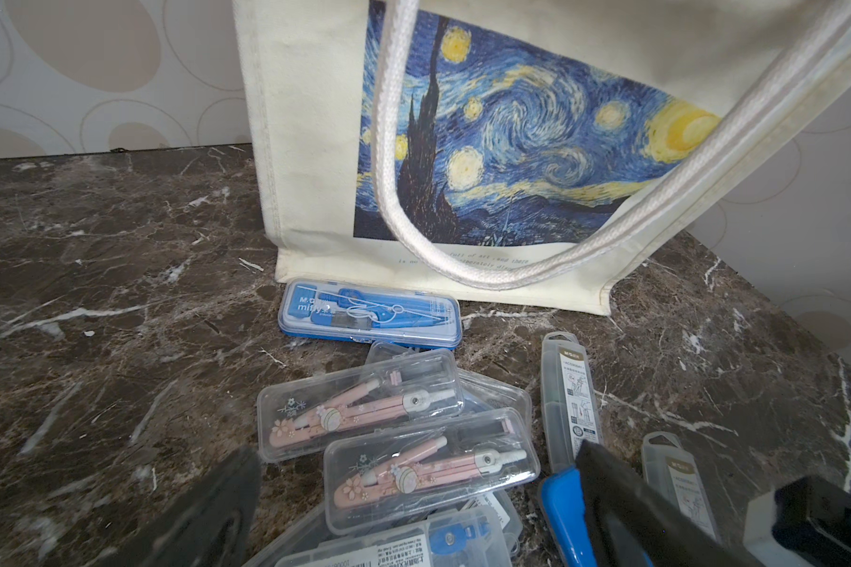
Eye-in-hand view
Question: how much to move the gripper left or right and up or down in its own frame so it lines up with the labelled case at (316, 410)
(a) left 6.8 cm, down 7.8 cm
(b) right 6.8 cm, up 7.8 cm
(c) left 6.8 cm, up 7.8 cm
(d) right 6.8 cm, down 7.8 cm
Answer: a

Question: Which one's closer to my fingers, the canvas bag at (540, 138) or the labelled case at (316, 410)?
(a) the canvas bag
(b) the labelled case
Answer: b

